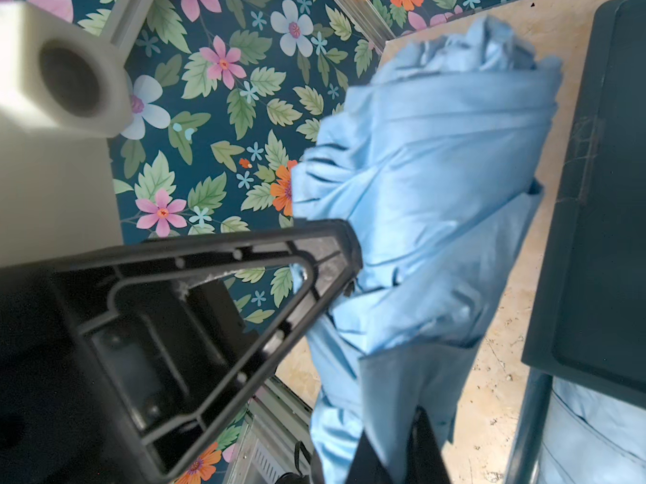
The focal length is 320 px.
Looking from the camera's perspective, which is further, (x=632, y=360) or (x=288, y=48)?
(x=288, y=48)

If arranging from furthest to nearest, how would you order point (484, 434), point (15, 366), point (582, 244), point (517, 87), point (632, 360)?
point (484, 434), point (582, 244), point (632, 360), point (15, 366), point (517, 87)

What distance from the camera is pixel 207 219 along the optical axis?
61.7cm

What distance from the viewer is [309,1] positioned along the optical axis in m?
0.616

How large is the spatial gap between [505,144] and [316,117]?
64.7 cm

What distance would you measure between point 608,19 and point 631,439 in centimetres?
20.9

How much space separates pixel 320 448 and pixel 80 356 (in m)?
0.066

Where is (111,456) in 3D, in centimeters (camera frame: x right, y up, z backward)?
(-5.5, -5.3, -9.8)

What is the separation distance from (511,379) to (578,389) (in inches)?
8.81

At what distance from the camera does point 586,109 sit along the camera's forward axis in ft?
0.502

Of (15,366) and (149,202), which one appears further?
(149,202)

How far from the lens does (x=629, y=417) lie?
0.119 m

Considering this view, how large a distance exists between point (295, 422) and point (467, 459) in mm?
302

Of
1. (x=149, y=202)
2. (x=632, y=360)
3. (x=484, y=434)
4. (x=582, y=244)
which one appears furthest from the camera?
(x=149, y=202)

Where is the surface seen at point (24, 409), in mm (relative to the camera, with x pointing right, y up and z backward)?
(-67, -36, -89)

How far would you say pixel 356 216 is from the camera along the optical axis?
0.083 meters

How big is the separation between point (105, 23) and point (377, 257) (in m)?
0.541

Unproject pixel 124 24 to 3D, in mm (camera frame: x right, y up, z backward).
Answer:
(-248, 261, -471)

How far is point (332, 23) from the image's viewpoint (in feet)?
2.135

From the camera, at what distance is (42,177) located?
0.369 ft

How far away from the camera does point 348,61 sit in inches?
26.92

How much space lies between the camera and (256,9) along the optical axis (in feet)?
1.885

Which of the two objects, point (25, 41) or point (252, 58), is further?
point (252, 58)
